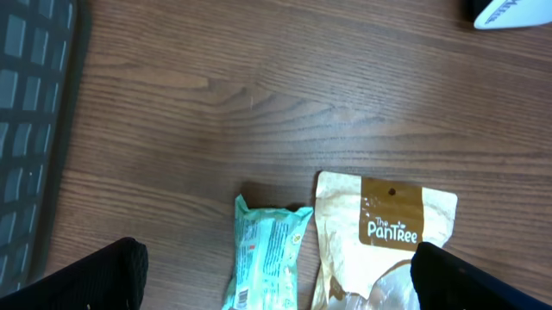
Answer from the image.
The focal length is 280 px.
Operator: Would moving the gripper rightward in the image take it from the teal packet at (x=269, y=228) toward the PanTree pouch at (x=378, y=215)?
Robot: yes
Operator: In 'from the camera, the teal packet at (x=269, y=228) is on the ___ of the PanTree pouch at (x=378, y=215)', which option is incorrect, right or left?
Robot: right
